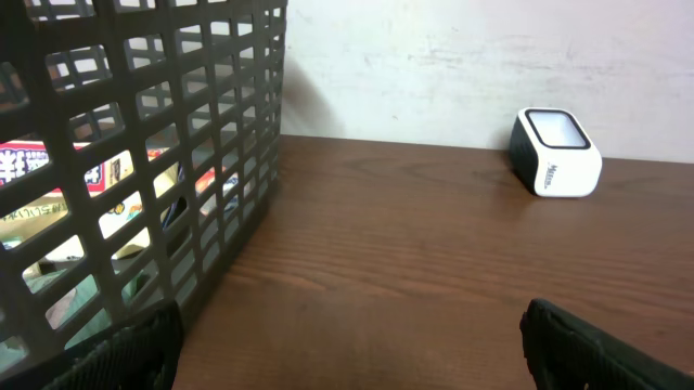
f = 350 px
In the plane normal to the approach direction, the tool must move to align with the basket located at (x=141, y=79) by 99 mm to the left and 49 mm up.
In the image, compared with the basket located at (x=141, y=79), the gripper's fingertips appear lower.
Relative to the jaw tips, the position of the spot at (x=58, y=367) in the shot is lower.
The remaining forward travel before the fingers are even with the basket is 105 mm.
